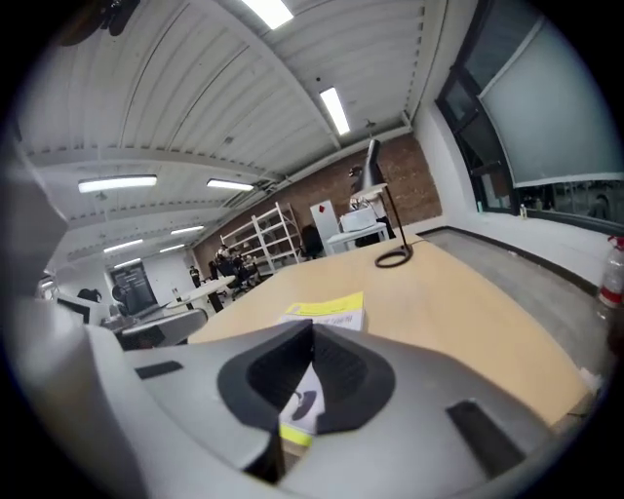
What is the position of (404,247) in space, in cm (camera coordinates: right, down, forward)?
(41.6, -0.4, 58.6)

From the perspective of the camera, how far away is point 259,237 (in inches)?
170.69

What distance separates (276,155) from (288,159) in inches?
17.42

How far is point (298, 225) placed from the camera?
178.15 inches

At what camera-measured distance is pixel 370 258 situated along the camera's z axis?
0.682 m

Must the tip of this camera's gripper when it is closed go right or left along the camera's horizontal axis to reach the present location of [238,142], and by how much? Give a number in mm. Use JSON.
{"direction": "left", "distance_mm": 1271}

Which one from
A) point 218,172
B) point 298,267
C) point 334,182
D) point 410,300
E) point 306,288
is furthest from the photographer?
point 334,182

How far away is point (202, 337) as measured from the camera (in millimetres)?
430

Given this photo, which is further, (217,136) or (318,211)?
(318,211)

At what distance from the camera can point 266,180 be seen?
400.0cm

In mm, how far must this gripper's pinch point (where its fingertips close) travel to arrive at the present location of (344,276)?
519

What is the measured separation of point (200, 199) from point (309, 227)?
328.1 centimetres

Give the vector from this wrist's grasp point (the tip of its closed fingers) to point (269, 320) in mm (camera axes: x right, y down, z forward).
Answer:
(-126, 183, 335)

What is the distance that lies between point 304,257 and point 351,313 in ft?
13.131

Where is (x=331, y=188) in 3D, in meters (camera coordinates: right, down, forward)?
(0.568, -1.632, 3.845)

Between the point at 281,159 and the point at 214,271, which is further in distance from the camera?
the point at 214,271

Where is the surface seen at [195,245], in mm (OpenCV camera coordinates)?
(-5021, -121, 5463)

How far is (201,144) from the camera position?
173.8 cm

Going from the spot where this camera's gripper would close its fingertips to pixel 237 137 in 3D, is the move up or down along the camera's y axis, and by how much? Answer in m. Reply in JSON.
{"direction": "up", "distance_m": 1.920}

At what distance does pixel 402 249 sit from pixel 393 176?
3.524 m

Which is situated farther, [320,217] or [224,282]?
[320,217]

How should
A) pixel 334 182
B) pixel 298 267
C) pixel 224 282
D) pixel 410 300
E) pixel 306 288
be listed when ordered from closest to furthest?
pixel 410 300 < pixel 306 288 < pixel 298 267 < pixel 224 282 < pixel 334 182

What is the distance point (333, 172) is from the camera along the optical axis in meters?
3.682

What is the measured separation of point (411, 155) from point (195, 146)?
4522 millimetres

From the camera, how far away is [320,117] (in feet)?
6.343

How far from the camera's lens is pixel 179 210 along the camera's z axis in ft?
10.169

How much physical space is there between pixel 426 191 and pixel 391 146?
1410 millimetres
